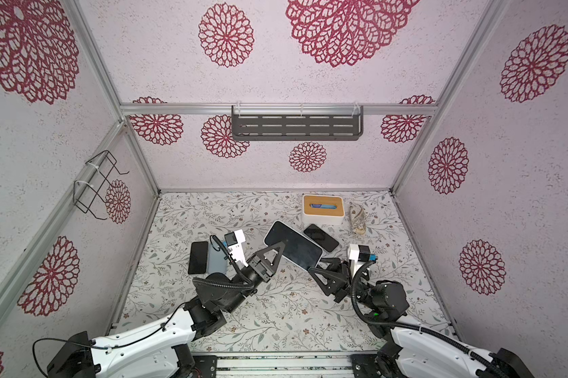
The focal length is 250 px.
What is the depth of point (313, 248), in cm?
64.5
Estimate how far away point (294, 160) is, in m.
1.161
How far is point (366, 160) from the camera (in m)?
1.163
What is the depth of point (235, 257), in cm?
60.6
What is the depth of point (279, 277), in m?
0.950
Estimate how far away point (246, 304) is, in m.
0.885
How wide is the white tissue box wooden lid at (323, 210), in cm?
18.8
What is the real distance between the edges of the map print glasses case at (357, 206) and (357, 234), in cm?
13.4
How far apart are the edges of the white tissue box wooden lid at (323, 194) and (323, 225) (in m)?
0.137
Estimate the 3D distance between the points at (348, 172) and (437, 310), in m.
0.666
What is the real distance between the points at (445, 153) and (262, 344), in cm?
95.2
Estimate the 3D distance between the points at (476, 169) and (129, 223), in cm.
127.7
